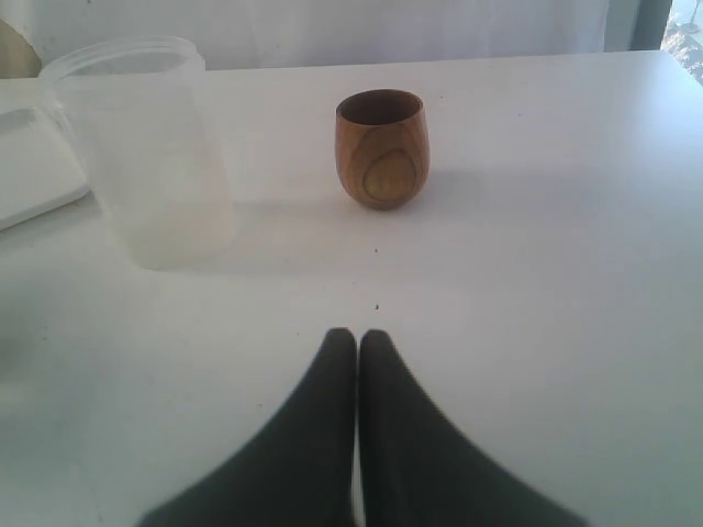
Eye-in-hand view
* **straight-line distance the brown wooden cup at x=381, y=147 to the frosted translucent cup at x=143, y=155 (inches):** 6.8
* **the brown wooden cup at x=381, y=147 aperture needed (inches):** 3.1
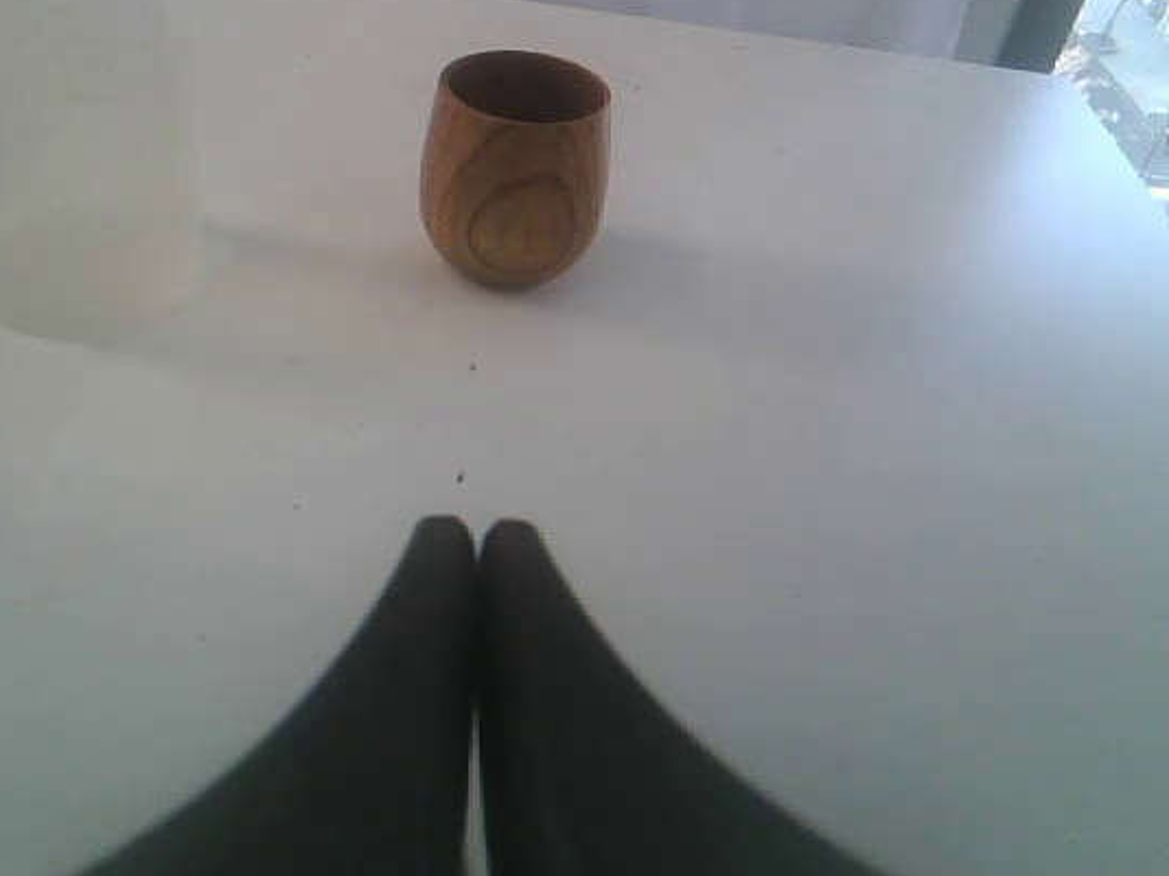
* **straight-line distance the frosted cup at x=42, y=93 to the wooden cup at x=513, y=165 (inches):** 6.2
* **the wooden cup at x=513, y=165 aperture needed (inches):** 2.8
